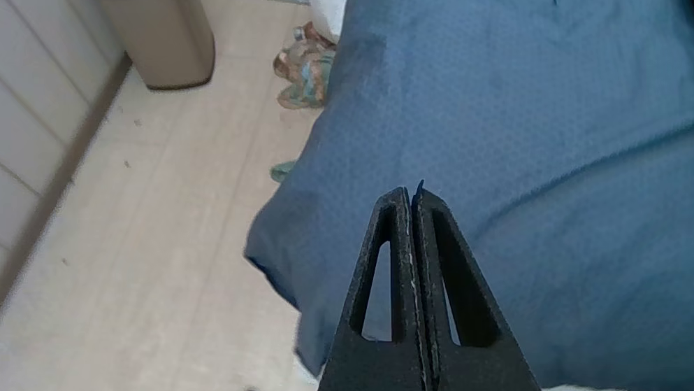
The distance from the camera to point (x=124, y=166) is 1.13 m.
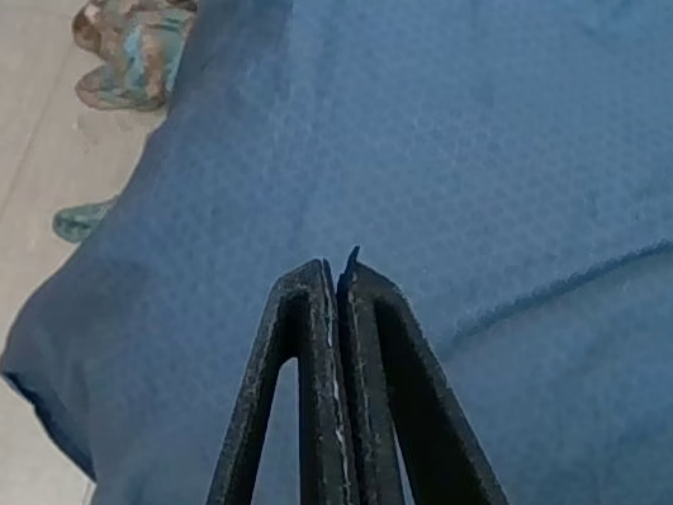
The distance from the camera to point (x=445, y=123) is 0.36 m.
